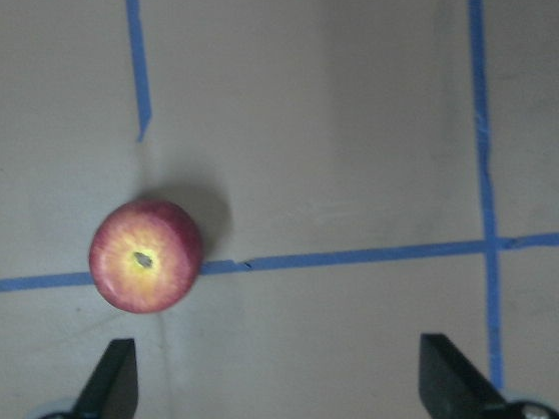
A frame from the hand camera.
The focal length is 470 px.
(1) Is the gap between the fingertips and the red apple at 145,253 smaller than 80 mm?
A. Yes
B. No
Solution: B
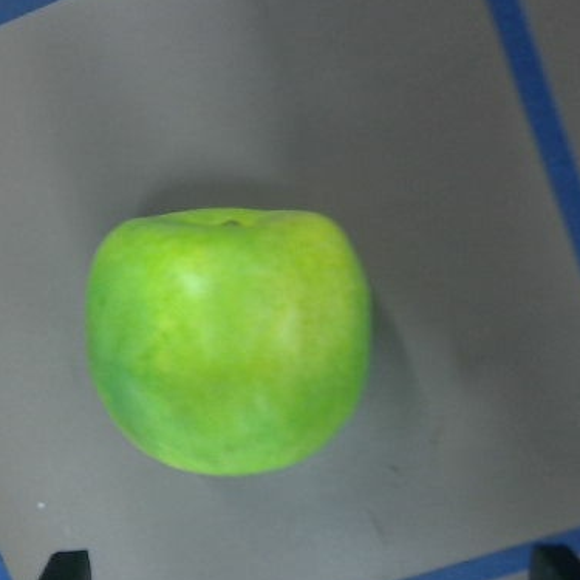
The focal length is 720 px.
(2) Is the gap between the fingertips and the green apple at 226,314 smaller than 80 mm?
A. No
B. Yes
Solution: B
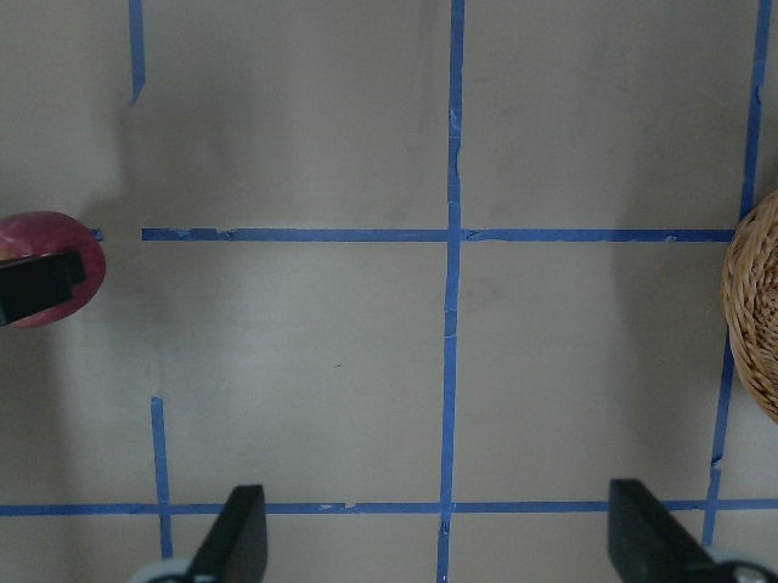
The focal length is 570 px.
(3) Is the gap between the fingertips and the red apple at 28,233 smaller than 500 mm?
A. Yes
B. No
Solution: A
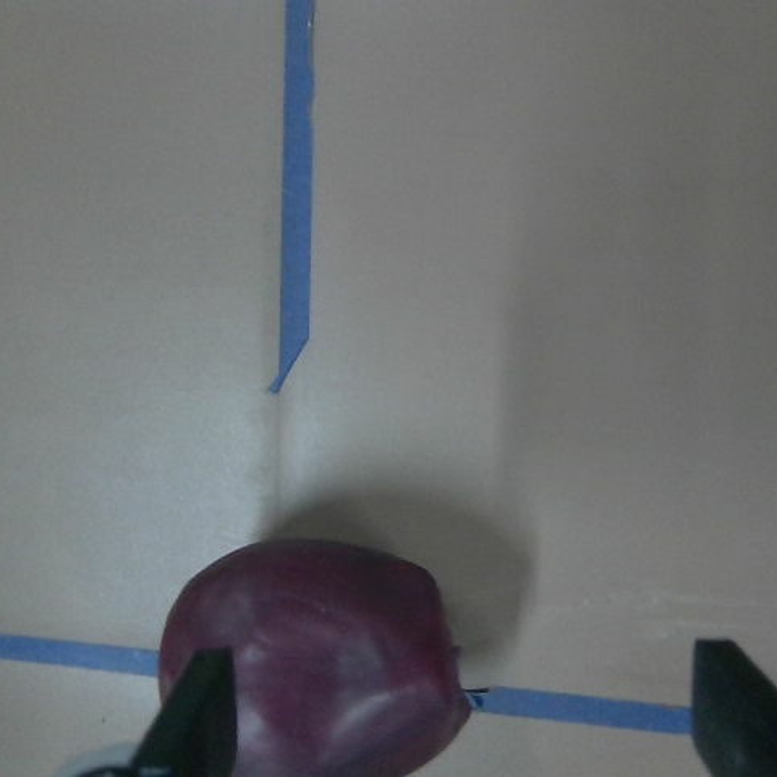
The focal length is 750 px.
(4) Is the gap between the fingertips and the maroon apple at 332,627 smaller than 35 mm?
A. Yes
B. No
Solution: B
